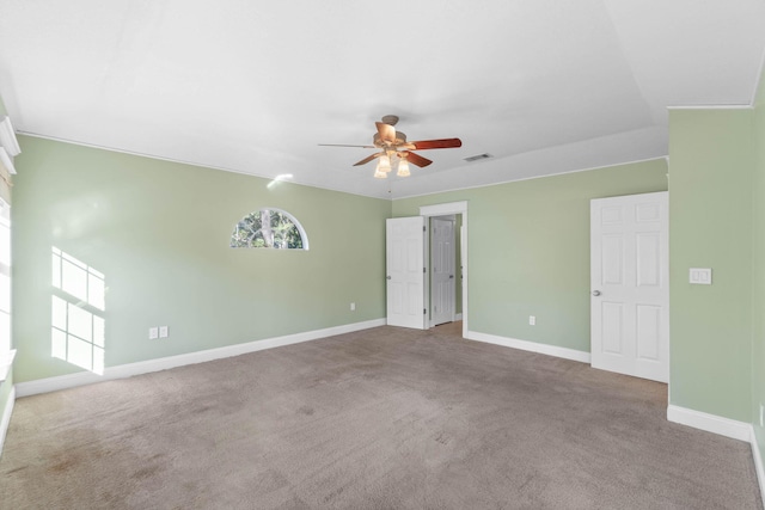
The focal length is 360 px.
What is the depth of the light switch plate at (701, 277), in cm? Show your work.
Opposite edges: (688, 276), (712, 276)
True size ≈ 17.2 cm
Size in the image = 712 − 688 = 24 px
Depth = focal length × true size / size in the image = 360 × 17.2 / 24 = 258.0 cm
